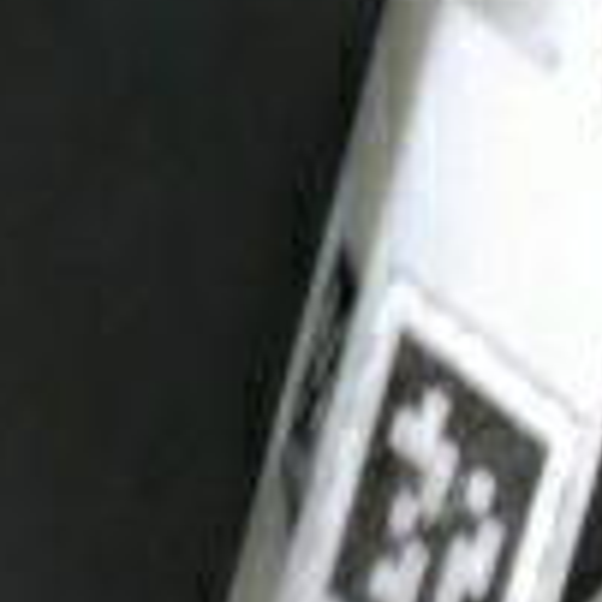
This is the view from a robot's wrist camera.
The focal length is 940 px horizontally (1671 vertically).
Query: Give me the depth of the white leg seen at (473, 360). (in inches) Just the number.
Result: 4.3
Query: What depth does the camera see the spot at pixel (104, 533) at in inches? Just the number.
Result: 5.4
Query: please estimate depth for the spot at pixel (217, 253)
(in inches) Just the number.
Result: 5.3
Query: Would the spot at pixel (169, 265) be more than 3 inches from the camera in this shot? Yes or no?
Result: yes
